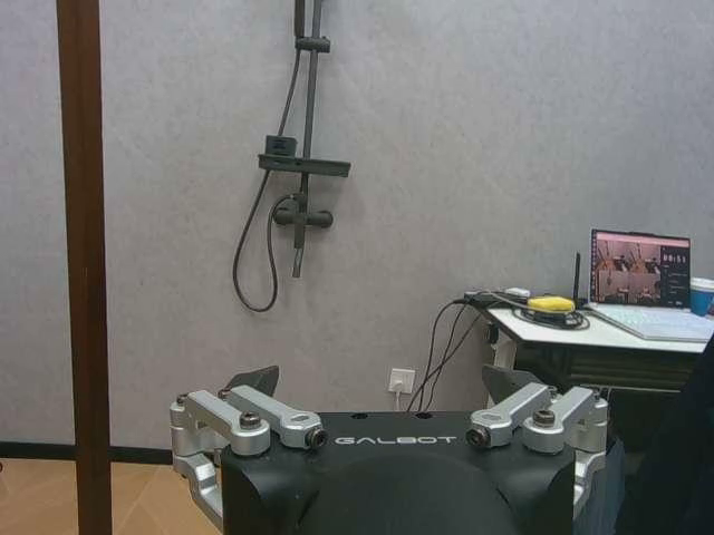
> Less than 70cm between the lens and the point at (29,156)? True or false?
false
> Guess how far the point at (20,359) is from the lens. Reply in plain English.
125.0cm from the camera.
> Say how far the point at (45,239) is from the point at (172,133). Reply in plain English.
I get 51.7cm.
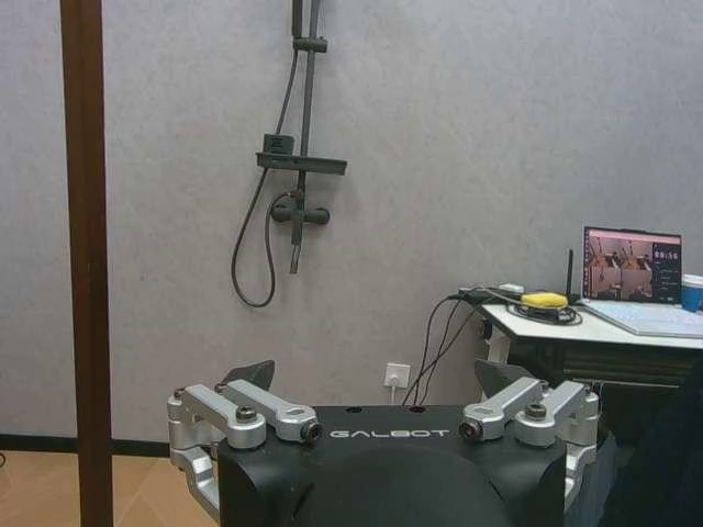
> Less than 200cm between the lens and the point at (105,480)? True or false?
true
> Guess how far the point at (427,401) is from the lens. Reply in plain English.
134.0cm from the camera.
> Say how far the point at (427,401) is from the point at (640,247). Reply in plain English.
I get 82.3cm.
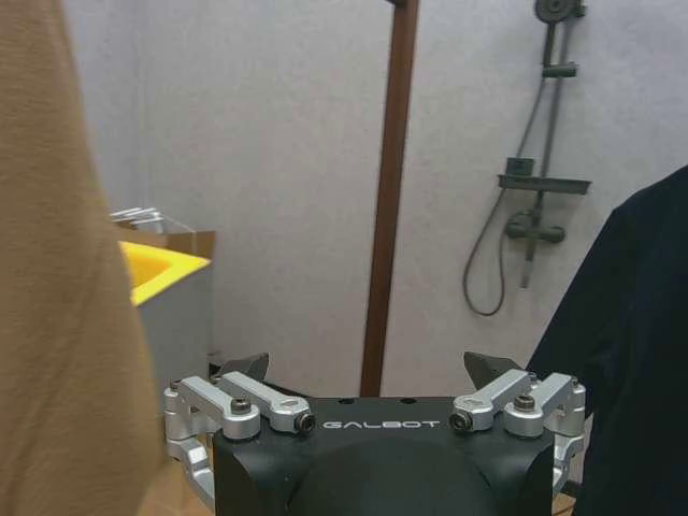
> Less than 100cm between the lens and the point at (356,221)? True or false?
false
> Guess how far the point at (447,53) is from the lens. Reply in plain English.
130.0cm from the camera.
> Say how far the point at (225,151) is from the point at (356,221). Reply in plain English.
I get 70.8cm.
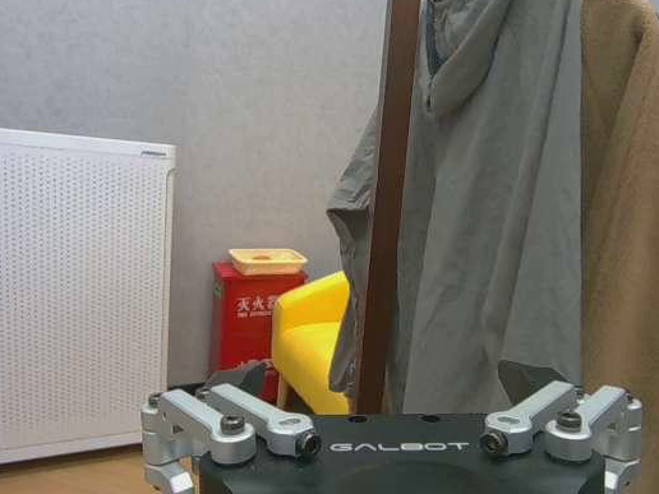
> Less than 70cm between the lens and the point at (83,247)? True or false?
false
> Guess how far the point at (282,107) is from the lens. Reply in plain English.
152.9cm from the camera.
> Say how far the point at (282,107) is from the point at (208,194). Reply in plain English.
I get 38.6cm.
